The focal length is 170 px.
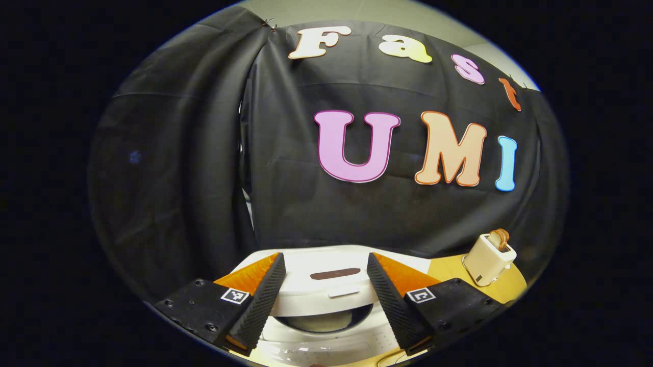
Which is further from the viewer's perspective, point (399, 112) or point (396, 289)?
point (399, 112)

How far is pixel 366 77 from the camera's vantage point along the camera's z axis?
0.475 m

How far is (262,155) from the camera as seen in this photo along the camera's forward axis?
1.863ft

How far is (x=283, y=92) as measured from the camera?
55.2cm

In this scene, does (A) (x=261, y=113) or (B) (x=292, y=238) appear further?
(B) (x=292, y=238)

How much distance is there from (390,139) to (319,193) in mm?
352

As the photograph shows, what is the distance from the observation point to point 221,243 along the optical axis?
48.9 cm

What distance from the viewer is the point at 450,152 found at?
0.463 m

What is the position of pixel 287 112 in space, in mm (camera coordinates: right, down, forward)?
(-155, -328, 576)

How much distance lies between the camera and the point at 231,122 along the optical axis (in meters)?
0.481

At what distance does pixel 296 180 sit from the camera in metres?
0.613

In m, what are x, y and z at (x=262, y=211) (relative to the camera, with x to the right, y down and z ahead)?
(-0.261, 0.119, 0.621)

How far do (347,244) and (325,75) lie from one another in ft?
2.694

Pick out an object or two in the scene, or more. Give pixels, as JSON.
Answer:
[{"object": "lid", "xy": [331, 285]}]

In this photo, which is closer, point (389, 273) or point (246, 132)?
point (389, 273)

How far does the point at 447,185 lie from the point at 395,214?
0.252 meters

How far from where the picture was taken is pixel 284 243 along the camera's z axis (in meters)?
0.679

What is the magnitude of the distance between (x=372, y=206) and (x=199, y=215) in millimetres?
629
